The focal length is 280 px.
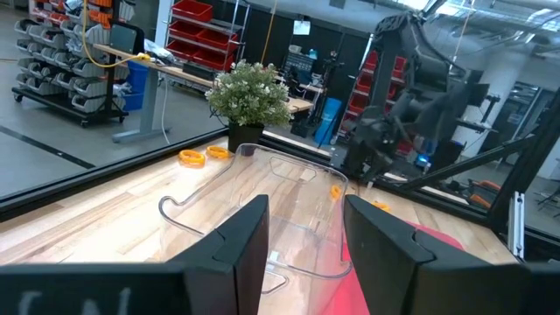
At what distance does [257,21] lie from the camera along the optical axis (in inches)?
158.57

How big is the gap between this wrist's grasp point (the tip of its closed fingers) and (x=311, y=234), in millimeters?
364

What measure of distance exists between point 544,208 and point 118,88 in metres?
5.10

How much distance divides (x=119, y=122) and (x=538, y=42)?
526.8cm

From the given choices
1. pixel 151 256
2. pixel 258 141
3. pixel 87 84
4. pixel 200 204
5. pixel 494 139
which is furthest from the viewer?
pixel 494 139

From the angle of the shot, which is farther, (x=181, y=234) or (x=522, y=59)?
(x=522, y=59)

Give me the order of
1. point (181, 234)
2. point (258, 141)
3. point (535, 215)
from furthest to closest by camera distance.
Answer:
point (535, 215) → point (258, 141) → point (181, 234)

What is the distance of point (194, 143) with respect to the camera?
0.66 metres

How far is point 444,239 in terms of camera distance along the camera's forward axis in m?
0.57

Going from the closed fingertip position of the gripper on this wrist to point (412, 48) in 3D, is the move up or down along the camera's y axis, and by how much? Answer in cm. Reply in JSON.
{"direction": "up", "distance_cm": 23.8}

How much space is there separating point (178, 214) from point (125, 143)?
2.52m

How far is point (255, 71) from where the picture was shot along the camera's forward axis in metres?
0.68

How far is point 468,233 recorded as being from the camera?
0.63 m

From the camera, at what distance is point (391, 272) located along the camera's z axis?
2.70 inches

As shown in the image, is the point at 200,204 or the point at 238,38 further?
the point at 238,38

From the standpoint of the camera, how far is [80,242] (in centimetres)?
30.8

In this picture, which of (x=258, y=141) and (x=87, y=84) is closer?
(x=258, y=141)

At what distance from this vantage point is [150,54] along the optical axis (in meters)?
2.38

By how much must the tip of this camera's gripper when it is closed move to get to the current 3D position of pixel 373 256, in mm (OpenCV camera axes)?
(15, 8, -31)

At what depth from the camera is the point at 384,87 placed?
0.69 meters

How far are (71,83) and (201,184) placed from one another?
2.77m

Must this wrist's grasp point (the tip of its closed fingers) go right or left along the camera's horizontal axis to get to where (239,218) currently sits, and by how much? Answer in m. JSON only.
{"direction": "left", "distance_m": 0.023}

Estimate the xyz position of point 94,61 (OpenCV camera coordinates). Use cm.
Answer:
(-160.6, -83.6, 239.0)

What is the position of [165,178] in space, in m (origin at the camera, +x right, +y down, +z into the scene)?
(-0.202, 0.033, 0.489)

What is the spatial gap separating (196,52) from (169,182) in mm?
3971

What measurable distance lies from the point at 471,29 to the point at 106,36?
14.582 feet

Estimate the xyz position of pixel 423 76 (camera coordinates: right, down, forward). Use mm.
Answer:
(255, -150, 506)
